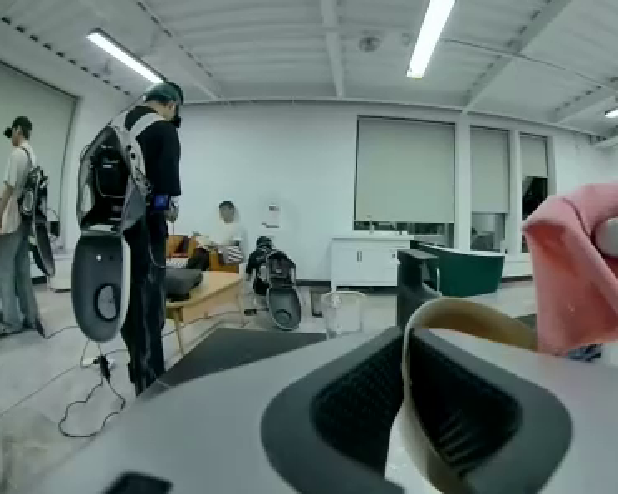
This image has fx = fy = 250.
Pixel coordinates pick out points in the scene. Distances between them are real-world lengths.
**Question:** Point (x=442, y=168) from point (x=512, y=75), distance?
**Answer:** I'd say 170 cm.

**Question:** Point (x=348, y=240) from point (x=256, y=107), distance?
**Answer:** I'd say 253 cm.

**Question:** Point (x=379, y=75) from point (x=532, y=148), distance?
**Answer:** I'd say 294 cm.

